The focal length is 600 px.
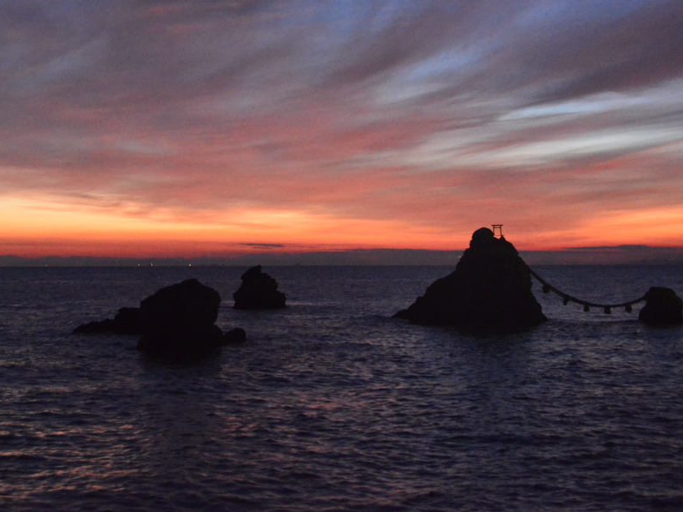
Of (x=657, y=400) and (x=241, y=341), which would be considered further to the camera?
(x=241, y=341)

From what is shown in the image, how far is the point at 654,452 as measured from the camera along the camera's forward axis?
68.8 feet

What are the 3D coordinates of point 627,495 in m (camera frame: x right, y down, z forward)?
(7.89, 6.61, 16.85)

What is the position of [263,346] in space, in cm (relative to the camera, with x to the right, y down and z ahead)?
(-671, 780, 5106)

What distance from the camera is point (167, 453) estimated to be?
2040 centimetres

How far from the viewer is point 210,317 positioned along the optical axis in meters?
49.0

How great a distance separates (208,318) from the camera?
48.8 m

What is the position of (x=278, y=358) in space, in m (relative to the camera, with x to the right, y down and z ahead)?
(-4.71, 7.65, 44.23)

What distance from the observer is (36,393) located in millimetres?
30933

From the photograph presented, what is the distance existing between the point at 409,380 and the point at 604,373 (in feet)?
40.8

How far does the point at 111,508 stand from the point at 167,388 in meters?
17.6

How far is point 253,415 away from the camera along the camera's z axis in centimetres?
2640

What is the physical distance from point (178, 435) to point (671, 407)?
22096 millimetres

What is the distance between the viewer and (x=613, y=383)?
34.3m

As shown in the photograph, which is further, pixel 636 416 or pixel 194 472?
pixel 636 416

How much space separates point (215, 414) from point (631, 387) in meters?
22.2

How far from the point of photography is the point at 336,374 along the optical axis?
1478 inches

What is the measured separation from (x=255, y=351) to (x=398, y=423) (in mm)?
25234

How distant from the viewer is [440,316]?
67.6 meters

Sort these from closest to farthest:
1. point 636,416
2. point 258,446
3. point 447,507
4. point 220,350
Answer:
point 447,507 → point 258,446 → point 636,416 → point 220,350

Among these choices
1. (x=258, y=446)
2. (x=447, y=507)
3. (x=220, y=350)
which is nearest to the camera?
(x=447, y=507)

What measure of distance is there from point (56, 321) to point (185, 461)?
2419 inches

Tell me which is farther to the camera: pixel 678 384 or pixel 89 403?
pixel 678 384
